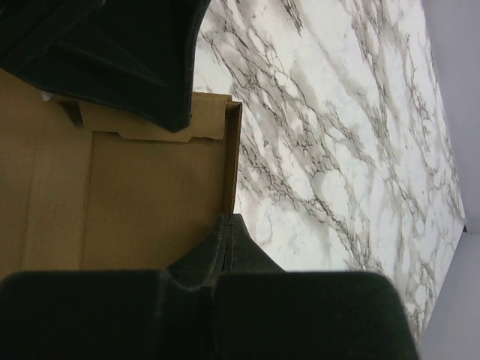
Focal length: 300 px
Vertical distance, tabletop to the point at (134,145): 1.0 inches
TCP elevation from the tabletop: 2.9 inches
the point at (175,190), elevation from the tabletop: 1.6 inches
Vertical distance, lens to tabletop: 7.6 inches
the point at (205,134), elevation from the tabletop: 2.1 inches
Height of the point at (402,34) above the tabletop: 0.0 inches
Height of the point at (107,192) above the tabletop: 0.8 inches
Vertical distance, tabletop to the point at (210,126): 2.2 inches
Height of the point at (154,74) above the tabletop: 3.1 inches
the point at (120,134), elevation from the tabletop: 1.0 inches
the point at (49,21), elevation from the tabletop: 3.9 inches
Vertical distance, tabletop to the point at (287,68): 0.0 inches
